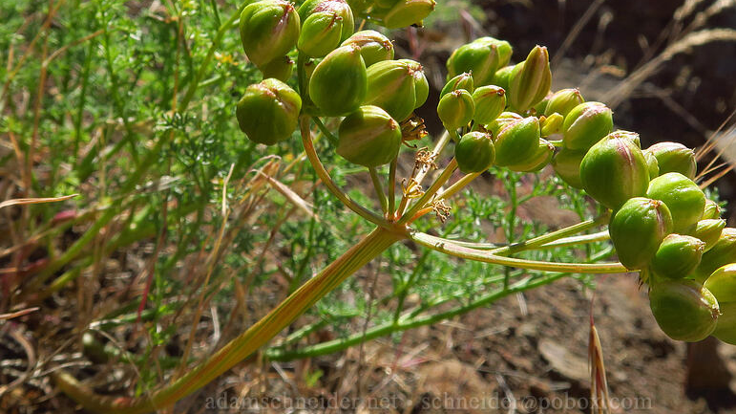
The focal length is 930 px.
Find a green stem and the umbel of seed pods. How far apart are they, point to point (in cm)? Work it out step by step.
Green stem: pixel (242, 339), depth ≈ 12.1 cm
Umbel of seed pods: pixel (492, 128), depth ≈ 11.7 cm
Difference across the image ≈ 4.2 cm
Depth difference = 12.1 − 11.7 = 0.4 cm
Distance = √(difference across the image² + depth difference²) = √(4.2² + 0.4²) = 4.2 cm
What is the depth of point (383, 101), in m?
0.112
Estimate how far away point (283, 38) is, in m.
0.112
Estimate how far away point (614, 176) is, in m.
0.108
